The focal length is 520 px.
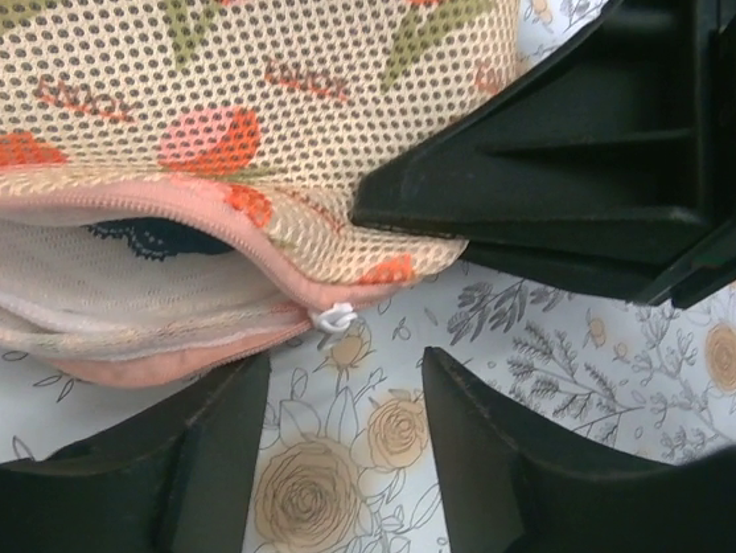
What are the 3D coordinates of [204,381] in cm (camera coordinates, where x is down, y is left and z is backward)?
(2.3, 3.6, -11.0)

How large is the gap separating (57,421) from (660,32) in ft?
0.638

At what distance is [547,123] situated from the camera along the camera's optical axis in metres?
0.139

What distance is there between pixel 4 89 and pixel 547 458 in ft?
0.452

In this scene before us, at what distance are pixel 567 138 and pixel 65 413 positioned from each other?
0.156 m

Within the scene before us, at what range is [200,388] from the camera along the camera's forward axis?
106 mm

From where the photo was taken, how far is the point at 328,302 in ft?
0.434

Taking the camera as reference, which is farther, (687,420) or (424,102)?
(687,420)

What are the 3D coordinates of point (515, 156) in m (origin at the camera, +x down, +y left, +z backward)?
(-0.031, -0.038, -0.137)

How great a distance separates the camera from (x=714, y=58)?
12.4cm

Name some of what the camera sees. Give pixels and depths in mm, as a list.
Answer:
- dark bra [155, 240]: 133 mm
- floral table [597, 371]: 250 mm

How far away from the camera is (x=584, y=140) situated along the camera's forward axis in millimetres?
127

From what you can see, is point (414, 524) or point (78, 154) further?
point (414, 524)

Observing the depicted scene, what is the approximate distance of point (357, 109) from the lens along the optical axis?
0.456ft

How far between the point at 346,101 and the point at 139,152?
0.181 feet

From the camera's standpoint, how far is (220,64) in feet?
0.429

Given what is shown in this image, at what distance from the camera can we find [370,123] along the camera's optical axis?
0.141m

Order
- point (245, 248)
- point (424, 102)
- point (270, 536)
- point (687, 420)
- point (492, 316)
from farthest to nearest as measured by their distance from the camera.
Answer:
1. point (687, 420)
2. point (492, 316)
3. point (270, 536)
4. point (424, 102)
5. point (245, 248)
